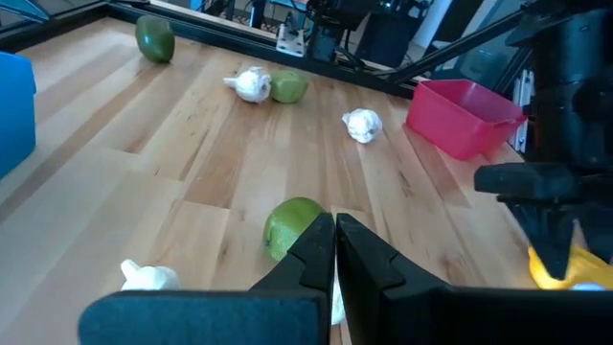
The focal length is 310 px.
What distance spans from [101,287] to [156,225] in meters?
0.054

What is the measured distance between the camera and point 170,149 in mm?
291

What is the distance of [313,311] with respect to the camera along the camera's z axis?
35 mm

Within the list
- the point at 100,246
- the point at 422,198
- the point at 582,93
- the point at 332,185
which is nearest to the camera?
the point at 100,246

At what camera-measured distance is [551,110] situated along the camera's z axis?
241mm

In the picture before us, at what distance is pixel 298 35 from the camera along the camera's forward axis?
2.064 feet

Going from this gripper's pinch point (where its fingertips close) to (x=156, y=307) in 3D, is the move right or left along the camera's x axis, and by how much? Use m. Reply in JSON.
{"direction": "left", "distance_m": 0.027}

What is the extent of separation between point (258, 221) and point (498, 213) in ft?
0.944

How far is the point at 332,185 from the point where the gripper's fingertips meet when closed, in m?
0.209

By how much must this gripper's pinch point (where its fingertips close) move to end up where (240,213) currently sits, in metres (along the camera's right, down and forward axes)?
(-0.065, 0.012, 0.145)

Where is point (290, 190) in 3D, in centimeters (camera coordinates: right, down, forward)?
(-1.7, 1.4, 29.4)

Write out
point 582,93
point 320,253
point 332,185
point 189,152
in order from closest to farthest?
point 320,253 < point 582,93 < point 189,152 < point 332,185

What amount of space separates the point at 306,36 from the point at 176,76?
12.11 inches

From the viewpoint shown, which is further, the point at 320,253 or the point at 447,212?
the point at 447,212

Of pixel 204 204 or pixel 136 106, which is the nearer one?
pixel 204 204

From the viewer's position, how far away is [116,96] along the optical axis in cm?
33.5

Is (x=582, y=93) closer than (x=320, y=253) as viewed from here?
No

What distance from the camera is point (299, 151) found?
0.349 m

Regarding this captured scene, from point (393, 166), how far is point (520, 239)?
15.7 cm

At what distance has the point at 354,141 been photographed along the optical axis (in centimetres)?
40.5

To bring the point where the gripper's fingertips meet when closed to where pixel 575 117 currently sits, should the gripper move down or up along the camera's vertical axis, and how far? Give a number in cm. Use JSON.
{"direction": "up", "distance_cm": 6.2}

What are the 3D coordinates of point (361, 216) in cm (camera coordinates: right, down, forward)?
(5.0, 3.9, 29.3)

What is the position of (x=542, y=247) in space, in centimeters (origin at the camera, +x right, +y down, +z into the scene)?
(19.3, 6.0, 25.4)

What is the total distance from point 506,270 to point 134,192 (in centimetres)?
33.4

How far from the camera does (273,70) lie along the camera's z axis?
1.718 feet

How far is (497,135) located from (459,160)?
0.252ft

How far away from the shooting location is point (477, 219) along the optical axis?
1.118 feet
